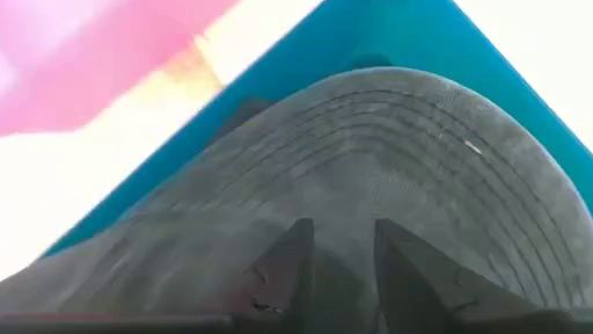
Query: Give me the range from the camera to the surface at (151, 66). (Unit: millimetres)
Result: 216 mm.
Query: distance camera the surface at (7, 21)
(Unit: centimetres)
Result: 22.7 cm.
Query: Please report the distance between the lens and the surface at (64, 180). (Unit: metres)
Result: 0.223 m.
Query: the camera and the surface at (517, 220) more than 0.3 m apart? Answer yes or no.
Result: No.
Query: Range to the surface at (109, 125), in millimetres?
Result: 219 mm.
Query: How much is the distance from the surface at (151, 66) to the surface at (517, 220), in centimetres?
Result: 19.7 cm.
